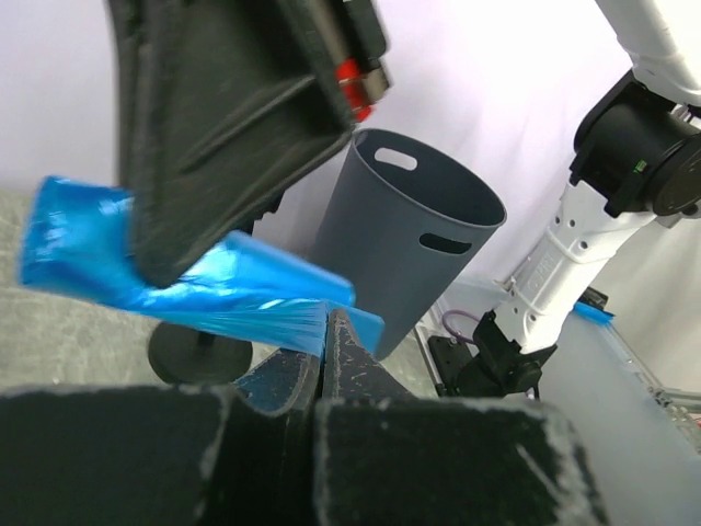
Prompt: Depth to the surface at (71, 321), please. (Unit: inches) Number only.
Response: 17.2

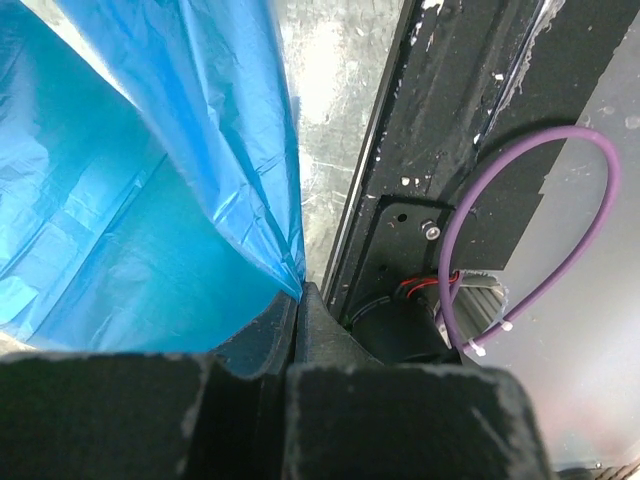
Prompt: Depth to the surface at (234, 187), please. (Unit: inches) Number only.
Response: 6.8

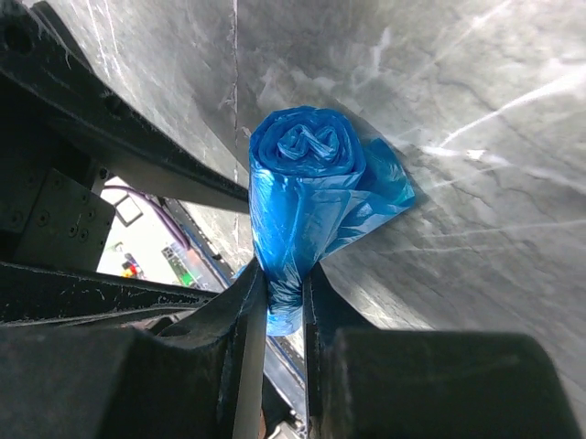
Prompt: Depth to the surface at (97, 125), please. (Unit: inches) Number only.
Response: 4.8

